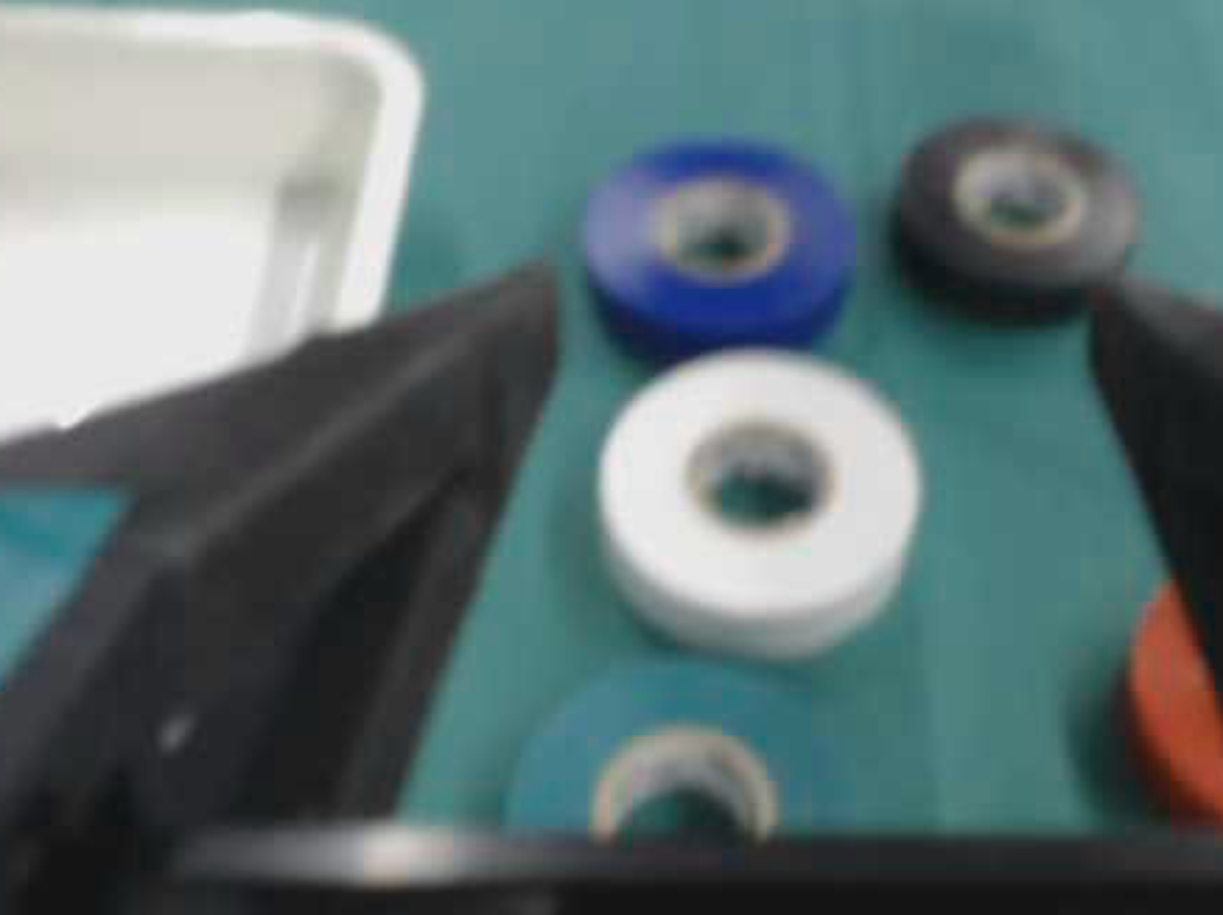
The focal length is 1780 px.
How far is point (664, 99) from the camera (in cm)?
55.6
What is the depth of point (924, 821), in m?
0.387
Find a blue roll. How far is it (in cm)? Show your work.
Pixel: (720, 244)
Opposite edges: (587, 262), (854, 233)
Span in the image = sqrt((854 - 587)^2 + (262 - 233)^2) = 269 px
Real span ≈ 7.3 cm
Depth = focal length * real span / span in the image = 1780 * 7.3 / 269 = 48.3 cm
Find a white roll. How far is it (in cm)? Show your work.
Pixel: (776, 586)
Opposite edges: (601, 481), (914, 526)
Span in the image = sqrt((914 - 601)^2 + (526 - 481)^2) = 316 px
Real span ≈ 7.5 cm
Depth = focal length * real span / span in the image = 1780 * 7.5 / 316 = 42.2 cm
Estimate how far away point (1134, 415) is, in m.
0.158
